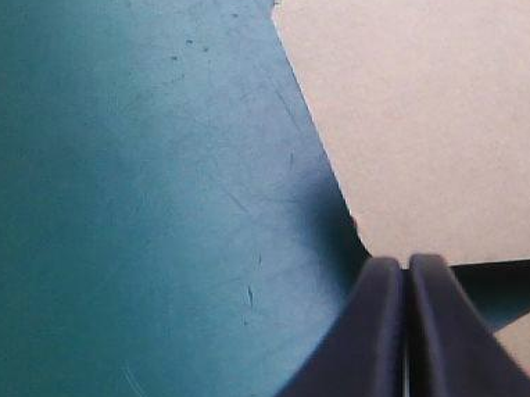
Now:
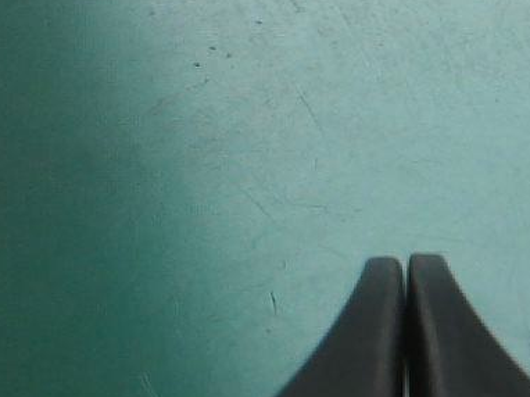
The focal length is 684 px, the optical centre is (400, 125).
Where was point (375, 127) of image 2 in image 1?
hidden
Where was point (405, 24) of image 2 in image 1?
hidden
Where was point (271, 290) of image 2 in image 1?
[248, 284]
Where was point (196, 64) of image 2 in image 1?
[173, 58]
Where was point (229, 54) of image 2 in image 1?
[206, 48]
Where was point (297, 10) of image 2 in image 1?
[273, 3]
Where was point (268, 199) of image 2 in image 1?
[245, 194]
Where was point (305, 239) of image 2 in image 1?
[281, 234]
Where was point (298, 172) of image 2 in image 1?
[275, 168]
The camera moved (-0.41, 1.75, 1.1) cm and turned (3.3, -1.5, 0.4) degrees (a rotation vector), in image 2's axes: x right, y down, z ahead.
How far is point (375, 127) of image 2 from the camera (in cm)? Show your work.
Same point in image 1: hidden, so can't triangulate
Depth by eye ≈ 33.3 cm
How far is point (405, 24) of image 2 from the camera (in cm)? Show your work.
Same point in image 1: hidden, so can't triangulate
Depth by eye ≈ 37.9 cm
